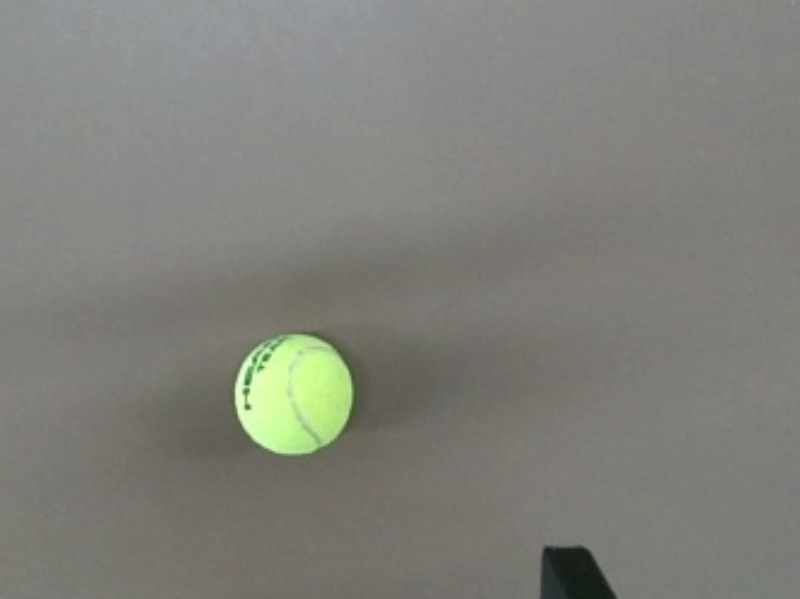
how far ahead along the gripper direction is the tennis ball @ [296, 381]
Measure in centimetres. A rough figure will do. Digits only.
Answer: 33
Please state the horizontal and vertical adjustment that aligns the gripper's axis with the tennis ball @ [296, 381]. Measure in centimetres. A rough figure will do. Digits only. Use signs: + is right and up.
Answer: (-1, -6)
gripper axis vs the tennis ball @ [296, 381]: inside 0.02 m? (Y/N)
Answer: N
